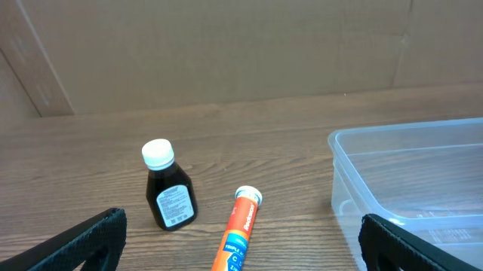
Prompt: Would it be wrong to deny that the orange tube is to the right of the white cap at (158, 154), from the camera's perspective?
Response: yes

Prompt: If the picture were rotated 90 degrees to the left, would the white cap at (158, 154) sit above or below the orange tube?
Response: below

